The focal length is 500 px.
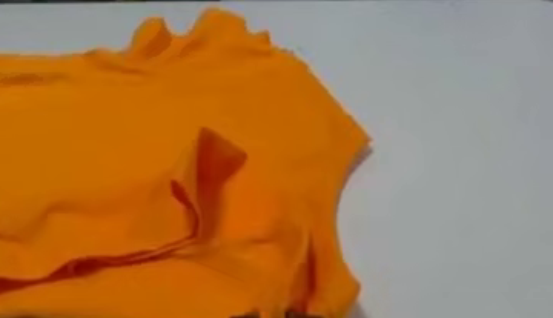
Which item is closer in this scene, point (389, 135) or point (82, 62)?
point (389, 135)

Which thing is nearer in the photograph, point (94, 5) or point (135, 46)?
point (135, 46)

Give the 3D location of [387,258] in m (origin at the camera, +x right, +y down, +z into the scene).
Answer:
(0.060, 0.055, 0.274)

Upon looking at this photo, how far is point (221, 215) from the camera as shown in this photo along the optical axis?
0.970ft

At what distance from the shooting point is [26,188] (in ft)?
1.071

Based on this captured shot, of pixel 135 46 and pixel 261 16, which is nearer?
pixel 135 46

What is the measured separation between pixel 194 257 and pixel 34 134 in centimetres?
19.6

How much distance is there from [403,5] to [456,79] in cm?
17.4

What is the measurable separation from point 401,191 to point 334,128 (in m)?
0.074

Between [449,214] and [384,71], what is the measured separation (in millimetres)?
185

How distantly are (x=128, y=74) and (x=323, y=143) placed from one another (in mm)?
205

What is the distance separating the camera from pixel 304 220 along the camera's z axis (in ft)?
0.940

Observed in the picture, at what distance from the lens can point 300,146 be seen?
1.163ft

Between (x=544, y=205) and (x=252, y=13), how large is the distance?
377mm

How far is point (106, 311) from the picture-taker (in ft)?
0.779

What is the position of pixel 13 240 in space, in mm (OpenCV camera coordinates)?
(-154, 47, 282)

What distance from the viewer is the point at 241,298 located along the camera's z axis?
25.9 centimetres

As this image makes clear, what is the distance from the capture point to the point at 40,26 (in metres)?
0.566

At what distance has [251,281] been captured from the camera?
10.46 inches

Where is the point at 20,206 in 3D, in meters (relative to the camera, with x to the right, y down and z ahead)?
(-0.162, 0.030, 0.307)

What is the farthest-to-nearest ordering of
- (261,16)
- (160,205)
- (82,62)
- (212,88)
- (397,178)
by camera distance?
1. (261,16)
2. (82,62)
3. (212,88)
4. (397,178)
5. (160,205)

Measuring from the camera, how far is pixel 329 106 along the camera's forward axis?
15.32 inches

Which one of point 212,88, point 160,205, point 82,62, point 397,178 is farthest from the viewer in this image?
point 82,62
